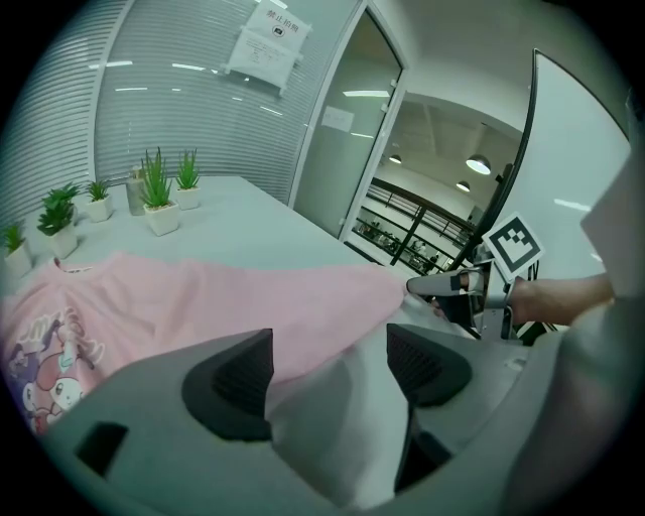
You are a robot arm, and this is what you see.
Input: Along the viewing direction, how far away is the point at (x=426, y=311)?
Output: 227 millimeters.
Input: Find out if the point at (x=249, y=235) is farther than 100 millimeters from the camera
Output: Yes.
Input: Tell which is farther away: the point at (x=227, y=290) or the point at (x=238, y=131).
Output: The point at (x=238, y=131).
Input: Is the separation between the point at (x=282, y=173) and the camera under 420 millimeters?
Output: No.
Input: Find the distance between the point at (x=301, y=383) and the camera.
Output: 104 millimeters.
Input: Say the depth of the point at (x=288, y=318).
Output: 153 millimeters.
Input: From the point at (x=227, y=290), how far is the point at (x=238, y=131)?
Output: 826 millimeters.
